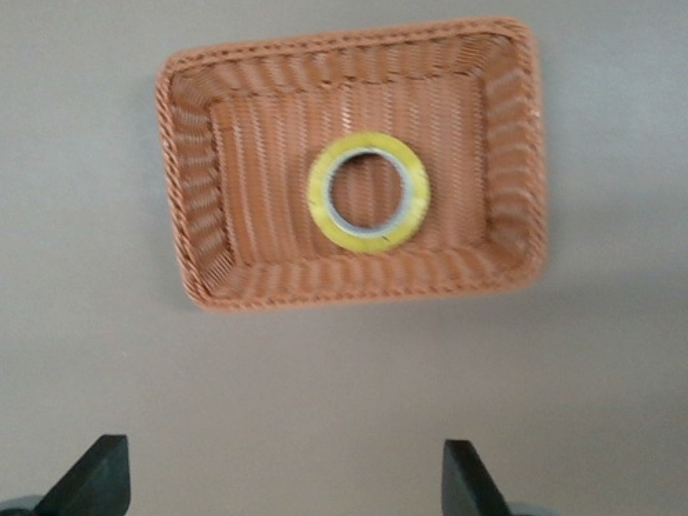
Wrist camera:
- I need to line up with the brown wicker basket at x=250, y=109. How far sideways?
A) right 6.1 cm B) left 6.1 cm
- B) left 6.1 cm
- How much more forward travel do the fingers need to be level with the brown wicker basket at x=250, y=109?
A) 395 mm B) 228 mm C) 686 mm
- A) 395 mm
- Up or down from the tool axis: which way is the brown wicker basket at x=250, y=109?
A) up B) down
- A) up
